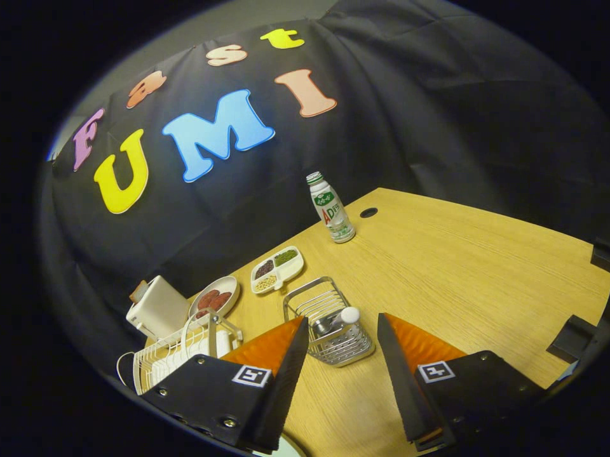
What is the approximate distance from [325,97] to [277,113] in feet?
0.700

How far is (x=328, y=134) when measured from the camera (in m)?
0.720

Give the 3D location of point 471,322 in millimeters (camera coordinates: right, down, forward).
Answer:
(187, 127, 158)

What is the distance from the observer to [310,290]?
40.8 centimetres

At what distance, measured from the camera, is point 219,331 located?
366mm

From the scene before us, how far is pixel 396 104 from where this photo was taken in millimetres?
625

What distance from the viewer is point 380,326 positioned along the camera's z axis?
125 mm

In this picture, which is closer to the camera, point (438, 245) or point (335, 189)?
point (438, 245)

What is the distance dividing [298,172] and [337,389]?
2.345ft

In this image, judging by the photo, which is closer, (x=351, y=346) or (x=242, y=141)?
(x=351, y=346)

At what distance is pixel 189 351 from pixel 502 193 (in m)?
1.088

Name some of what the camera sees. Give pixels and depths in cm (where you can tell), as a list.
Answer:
- white wire dish rack [168, 358]
- divided dish [276, 268]: 53.2 cm
- small bottle [332, 208]: 47.8 cm
- wire basket [327, 320]
- plate [282, 449]
- wooden table [469, 273]: 22.6 cm

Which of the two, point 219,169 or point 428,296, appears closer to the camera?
point 428,296

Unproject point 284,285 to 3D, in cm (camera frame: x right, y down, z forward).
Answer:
(-5.2, 15.2, 47.5)

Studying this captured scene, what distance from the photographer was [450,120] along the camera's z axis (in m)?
0.505

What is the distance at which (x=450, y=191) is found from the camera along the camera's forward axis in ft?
2.209

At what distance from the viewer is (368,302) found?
296 millimetres

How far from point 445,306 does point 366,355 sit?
12.6 centimetres
